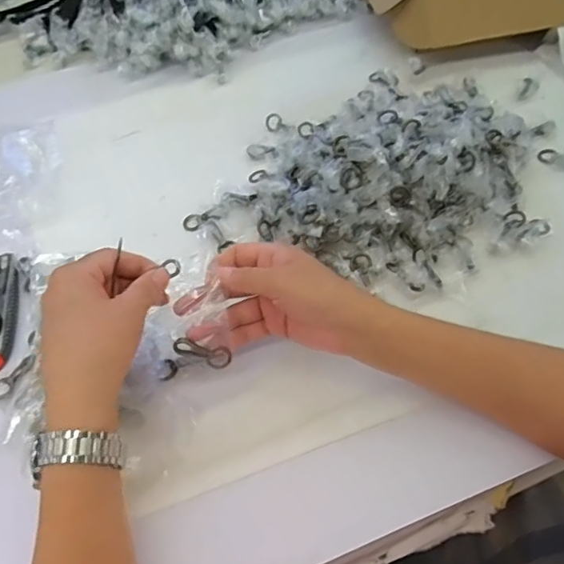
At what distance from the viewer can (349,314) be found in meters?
0.386

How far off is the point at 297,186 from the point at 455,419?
0.296 metres

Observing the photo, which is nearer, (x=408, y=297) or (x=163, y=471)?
(x=163, y=471)

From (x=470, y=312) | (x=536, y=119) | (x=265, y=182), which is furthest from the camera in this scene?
(x=536, y=119)

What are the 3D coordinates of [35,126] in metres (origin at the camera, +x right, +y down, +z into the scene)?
(-0.318, -0.198, 0.703)

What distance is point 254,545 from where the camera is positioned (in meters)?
0.382

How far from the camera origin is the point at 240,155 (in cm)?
65.7

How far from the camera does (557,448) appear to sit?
36.9 centimetres

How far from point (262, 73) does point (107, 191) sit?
0.977 ft

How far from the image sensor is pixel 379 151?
50.1 centimetres

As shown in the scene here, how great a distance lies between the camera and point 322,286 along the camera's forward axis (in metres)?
0.387

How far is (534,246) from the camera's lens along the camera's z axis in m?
0.513

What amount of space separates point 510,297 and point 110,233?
0.446m

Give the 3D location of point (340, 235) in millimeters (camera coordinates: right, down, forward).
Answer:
(60, -45, 515)

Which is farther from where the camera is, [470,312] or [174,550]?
[470,312]

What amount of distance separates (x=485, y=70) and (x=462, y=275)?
34.3 cm

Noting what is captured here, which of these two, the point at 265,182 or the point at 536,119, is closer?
the point at 265,182

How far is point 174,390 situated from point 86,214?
11.03 inches

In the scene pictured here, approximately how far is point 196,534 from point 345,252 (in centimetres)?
30.2

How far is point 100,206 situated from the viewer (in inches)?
25.00

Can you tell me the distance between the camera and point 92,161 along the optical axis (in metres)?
0.675

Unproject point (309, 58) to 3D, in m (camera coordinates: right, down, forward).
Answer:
(0.044, -0.337, 0.812)

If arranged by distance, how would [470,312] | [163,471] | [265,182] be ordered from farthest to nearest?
[265,182] → [470,312] → [163,471]
